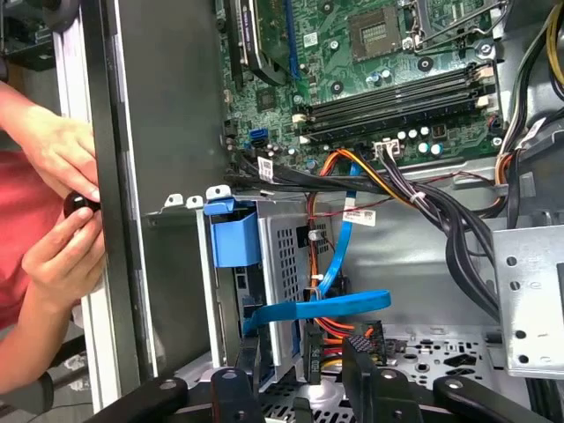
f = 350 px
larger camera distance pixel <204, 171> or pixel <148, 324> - Pixel <204, 171>
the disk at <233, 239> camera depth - 20.4 centimeters
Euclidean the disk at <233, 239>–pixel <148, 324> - 8.1 centimeters
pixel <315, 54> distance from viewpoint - 32.5 centimeters
